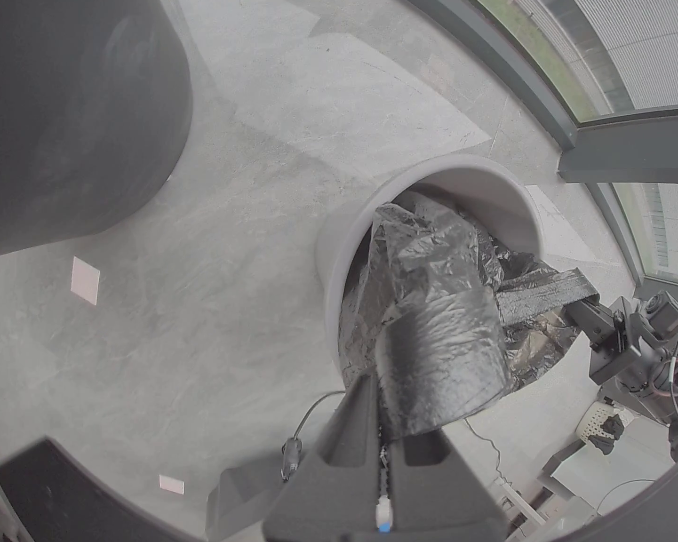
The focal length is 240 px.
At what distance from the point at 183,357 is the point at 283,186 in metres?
0.326

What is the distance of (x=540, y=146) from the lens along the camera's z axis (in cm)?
42.9

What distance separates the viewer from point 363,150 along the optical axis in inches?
13.84

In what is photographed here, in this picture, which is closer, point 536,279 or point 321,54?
point 536,279

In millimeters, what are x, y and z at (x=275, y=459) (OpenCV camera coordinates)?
(-153, 417, 474)

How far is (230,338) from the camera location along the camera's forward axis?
38.5 centimetres

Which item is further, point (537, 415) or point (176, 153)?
point (537, 415)

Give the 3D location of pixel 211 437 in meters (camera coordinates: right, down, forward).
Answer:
(-0.266, 0.338, 0.428)

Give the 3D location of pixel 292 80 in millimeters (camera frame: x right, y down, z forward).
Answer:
(-79, -276, 299)

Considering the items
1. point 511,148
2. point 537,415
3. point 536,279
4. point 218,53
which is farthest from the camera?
point 537,415

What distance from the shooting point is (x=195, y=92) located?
27.4cm

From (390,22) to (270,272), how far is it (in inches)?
18.84

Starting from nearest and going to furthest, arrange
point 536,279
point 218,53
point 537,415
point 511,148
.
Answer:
point 536,279, point 218,53, point 511,148, point 537,415

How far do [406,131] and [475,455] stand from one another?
1.078m

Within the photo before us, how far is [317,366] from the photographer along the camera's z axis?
433mm

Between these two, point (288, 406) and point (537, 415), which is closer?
point (288, 406)

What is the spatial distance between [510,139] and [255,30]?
21.23 inches

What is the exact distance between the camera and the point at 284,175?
13.31 inches

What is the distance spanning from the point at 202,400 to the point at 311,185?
1.389 feet

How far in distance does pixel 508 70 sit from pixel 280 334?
687 millimetres

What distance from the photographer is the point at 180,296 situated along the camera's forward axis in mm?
351

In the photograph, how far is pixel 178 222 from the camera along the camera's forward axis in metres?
0.323

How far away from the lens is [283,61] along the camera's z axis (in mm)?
286
